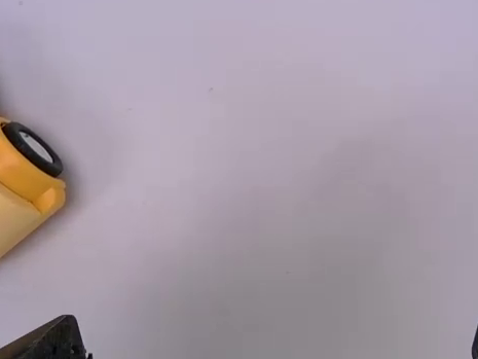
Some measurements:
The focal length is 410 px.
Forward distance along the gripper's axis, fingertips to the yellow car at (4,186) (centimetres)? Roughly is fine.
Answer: 6
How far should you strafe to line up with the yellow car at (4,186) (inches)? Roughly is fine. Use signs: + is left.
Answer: 4
